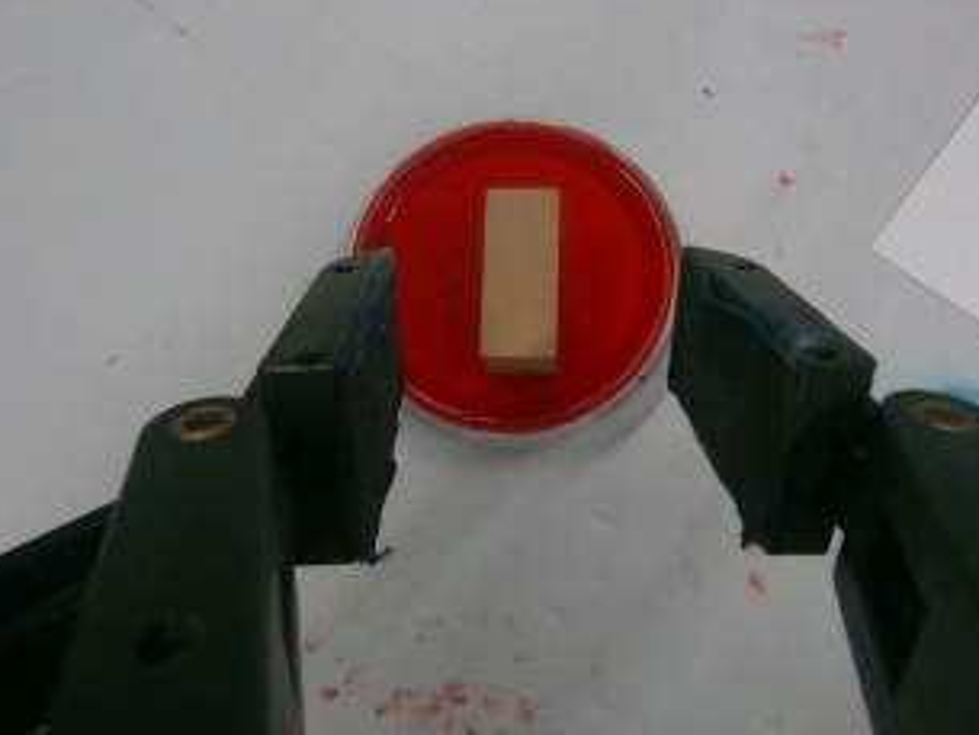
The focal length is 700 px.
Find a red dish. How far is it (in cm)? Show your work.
Location: (422, 216)
Edge pixels: (472, 129), (580, 414)
Size in pixels = sqrt((580 - 472)^2 + (414 - 129)^2) = 305 px
Real size ≈ 7.4 cm
Distance = focal length * real size / size in pixels = 700 * 7.4 / 305 = 17.0 cm
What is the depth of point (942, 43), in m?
0.182
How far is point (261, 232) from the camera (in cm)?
18.6
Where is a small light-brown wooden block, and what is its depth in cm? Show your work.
Location: (521, 210)
Edge pixels: (483, 282), (556, 282)
Size in pixels = 556 - 483 = 73 px
Real size ≈ 1.5 cm
Distance = focal length * real size / size in pixels = 700 * 1.5 / 73 = 14.4 cm
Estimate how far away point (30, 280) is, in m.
0.188
